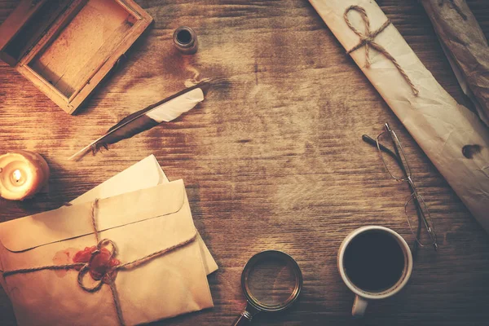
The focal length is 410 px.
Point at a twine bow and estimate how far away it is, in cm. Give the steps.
Position in the image: (372, 42)
Opposite edges: (346, 9), (416, 94)
Size in the image = sqrt((416 - 346)**2 + (94 - 9)**2) = 110 px
Real size ~ 12.4 cm
Depth = focal length * real size / size in the image = 410 * 12.4 / 110 = 46.2 cm
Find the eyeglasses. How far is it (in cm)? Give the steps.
Position in the image: (404, 175)
Opposite edges: (385, 125), (435, 248)
Size in the image = sqrt((435 - 385)**2 + (248 - 125)**2) = 133 px
Real size ~ 15.1 cm
Depth = focal length * real size / size in the image = 410 * 15.1 / 133 = 46.5 cm
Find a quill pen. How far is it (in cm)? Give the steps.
Position in the image: (148, 116)
Opposite edges: (68, 159), (209, 87)
Size in the image = sqrt((209 - 68)**2 + (159 - 87)**2) = 158 px
Real size ~ 17.9 cm
Depth = focal length * real size / size in the image = 410 * 17.9 / 158 = 46.4 cm
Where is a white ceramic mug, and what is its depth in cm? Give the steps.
Position in the image: (367, 294)
Opposite edges: (355, 316), (390, 230)
Size in the image = sqrt((390 - 355)**2 + (316 - 230)**2) = 93 px
Real size ~ 9.3 cm
Depth = focal length * real size / size in the image = 410 * 9.3 / 93 = 41.0 cm
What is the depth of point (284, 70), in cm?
47.9
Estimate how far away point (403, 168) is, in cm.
46.7
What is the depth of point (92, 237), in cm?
45.9
